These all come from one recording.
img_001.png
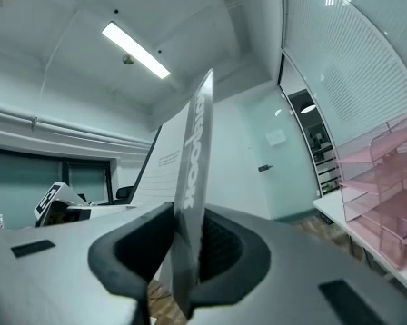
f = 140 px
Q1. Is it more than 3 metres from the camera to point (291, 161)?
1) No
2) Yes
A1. 1) No

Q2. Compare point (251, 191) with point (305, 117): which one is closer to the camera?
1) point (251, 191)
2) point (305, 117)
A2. 1) point (251, 191)

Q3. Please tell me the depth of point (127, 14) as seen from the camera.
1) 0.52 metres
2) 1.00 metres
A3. 2) 1.00 metres

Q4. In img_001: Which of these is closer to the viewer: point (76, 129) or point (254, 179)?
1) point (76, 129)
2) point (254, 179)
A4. 1) point (76, 129)

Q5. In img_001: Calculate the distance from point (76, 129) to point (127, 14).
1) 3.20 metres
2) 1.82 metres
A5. 2) 1.82 metres

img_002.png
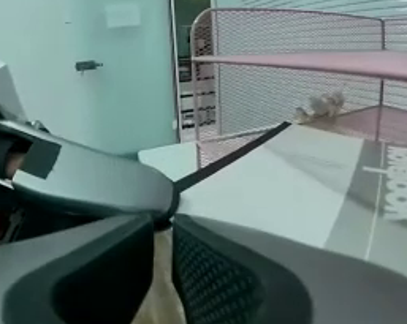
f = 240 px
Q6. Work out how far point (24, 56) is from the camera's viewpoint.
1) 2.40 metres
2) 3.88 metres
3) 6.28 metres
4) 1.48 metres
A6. 4) 1.48 metres

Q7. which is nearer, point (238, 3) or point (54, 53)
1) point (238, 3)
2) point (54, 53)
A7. 1) point (238, 3)

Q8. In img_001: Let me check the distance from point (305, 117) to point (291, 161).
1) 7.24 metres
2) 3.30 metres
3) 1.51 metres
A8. 3) 1.51 metres

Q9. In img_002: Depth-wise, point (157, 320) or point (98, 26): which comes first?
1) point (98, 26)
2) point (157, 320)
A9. 2) point (157, 320)

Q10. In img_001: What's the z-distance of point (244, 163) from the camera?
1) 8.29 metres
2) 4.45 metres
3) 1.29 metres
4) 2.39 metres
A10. 4) 2.39 metres

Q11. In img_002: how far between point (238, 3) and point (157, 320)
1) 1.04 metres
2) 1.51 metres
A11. 2) 1.51 metres

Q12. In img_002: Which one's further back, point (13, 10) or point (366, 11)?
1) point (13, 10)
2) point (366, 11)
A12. 1) point (13, 10)

